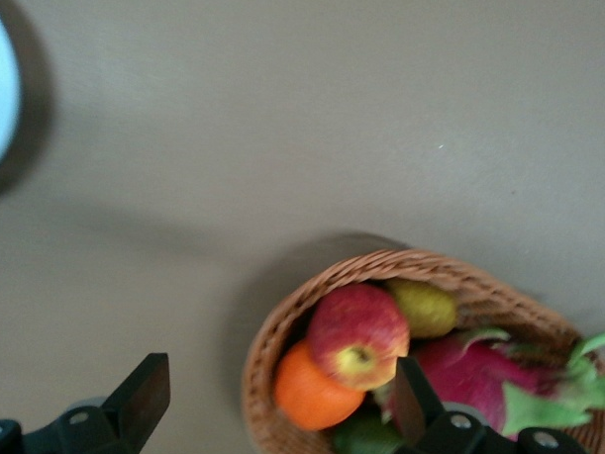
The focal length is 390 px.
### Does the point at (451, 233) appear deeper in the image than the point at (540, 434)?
yes

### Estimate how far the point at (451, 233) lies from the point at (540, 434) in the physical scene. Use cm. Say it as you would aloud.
twenty-seven centimetres

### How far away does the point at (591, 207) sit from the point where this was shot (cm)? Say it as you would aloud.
thirty-five centimetres

